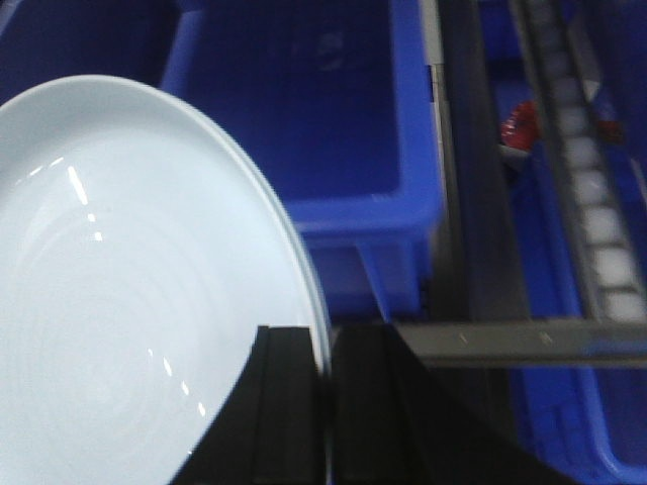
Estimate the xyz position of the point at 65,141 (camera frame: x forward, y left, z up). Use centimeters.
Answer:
(15.9, 8.1, 2.7)

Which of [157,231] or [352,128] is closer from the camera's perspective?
[157,231]

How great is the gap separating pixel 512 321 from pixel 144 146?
30.7 centimetres

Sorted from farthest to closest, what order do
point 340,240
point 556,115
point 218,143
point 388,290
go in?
point 556,115 > point 388,290 > point 340,240 > point 218,143

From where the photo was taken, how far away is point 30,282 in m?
0.17

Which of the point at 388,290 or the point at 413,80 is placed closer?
the point at 413,80

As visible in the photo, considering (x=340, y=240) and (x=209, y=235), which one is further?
(x=340, y=240)

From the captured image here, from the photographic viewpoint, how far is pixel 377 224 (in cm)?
23.4

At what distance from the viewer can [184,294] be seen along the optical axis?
0.14 meters

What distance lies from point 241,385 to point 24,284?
117 mm

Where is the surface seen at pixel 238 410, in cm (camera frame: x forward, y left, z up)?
(8.0, 1.3, -2.9)

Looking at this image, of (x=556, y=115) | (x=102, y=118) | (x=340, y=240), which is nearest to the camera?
(x=102, y=118)

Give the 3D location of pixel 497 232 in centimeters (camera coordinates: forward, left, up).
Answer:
(41.1, -14.3, -0.6)

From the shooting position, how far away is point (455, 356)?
36.4cm

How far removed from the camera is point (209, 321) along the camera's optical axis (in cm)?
13.7

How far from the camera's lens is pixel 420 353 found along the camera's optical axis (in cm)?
36.1

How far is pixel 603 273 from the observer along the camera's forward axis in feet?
1.24

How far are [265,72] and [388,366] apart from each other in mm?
537

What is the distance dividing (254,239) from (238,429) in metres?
0.06

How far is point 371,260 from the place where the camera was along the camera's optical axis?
0.28 meters

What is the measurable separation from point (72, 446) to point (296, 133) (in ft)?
1.37

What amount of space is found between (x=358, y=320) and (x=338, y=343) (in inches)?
12.40

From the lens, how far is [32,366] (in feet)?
0.54
